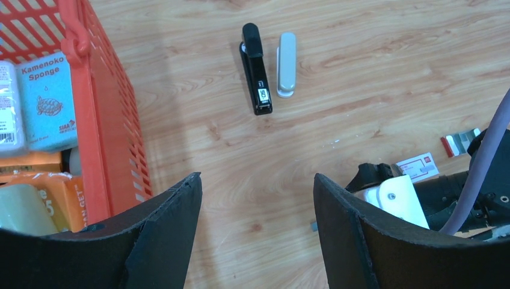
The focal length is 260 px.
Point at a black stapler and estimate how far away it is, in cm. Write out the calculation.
Position in the image: (250, 47)
Edge pixels: (246, 24), (262, 114)
Span in the image = sqrt((262 - 246)^2 + (114 - 24)^2) = 91 px
Real span: about 15.2 cm
Depth = focal length * real span / span in the image = 260 * 15.2 / 91 = 43.4 cm
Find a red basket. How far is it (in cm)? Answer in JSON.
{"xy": [48, 27], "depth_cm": 31.2}
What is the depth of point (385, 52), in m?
0.507
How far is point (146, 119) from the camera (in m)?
0.437
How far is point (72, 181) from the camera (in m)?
0.263
